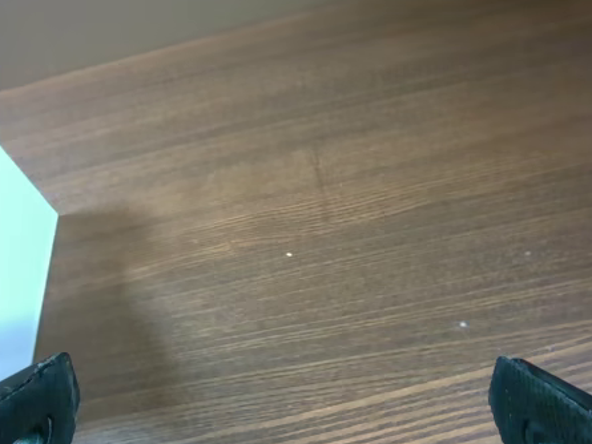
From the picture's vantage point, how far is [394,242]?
295 mm

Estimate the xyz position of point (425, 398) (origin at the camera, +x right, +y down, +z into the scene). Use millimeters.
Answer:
(68, 92, 226)

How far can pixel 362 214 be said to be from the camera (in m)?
0.316

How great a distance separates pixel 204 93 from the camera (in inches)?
18.61

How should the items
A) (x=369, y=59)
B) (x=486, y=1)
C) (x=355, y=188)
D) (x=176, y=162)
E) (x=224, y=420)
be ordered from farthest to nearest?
(x=486, y=1)
(x=369, y=59)
(x=176, y=162)
(x=355, y=188)
(x=224, y=420)

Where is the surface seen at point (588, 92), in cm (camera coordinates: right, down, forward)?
(25.3, -11.2, 36.8)

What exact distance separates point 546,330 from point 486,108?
0.697ft

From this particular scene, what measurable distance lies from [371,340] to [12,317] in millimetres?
226

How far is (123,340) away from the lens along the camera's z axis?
279 mm

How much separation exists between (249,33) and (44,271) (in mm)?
387

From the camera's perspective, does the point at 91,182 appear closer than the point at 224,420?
No

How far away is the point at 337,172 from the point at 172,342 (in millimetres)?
180

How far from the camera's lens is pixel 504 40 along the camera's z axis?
444mm

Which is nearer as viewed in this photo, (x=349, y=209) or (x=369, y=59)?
(x=349, y=209)

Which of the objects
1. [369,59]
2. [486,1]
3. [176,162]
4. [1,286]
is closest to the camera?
[1,286]

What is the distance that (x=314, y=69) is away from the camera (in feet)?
1.530

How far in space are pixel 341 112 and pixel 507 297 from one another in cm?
22.8

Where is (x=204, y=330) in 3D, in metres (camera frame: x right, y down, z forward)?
(-0.058, 0.069, 0.274)

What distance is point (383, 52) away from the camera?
46.8 centimetres

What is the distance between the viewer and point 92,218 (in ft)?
1.195

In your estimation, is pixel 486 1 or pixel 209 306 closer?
pixel 209 306

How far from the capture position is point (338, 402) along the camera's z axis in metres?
0.232

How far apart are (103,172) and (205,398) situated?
254 mm
